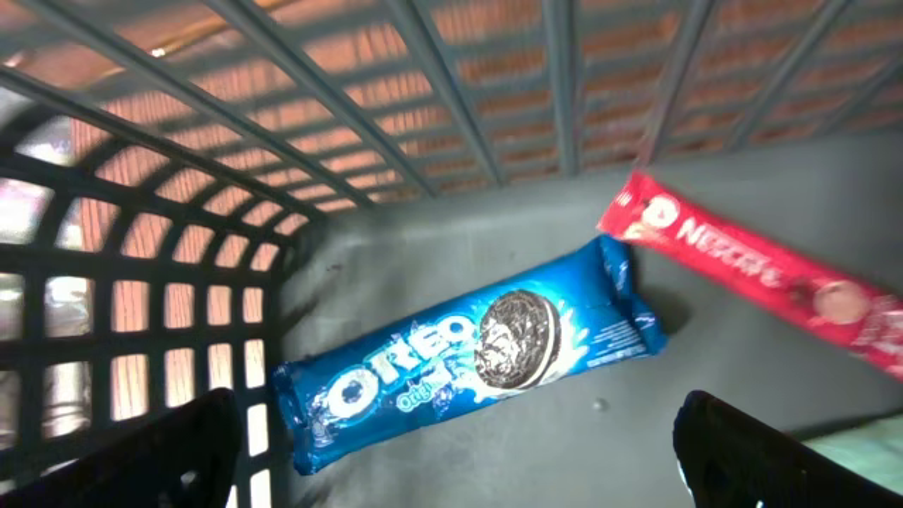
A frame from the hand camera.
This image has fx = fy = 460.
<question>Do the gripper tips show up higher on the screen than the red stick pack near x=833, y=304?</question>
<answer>No.</answer>
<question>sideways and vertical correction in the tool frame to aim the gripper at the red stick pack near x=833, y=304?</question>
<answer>6.6 inches to the right / 1.4 inches down.</answer>
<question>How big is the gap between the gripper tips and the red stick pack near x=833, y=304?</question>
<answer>7.8 inches.</answer>
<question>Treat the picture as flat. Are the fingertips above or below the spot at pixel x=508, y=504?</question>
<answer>Above.</answer>
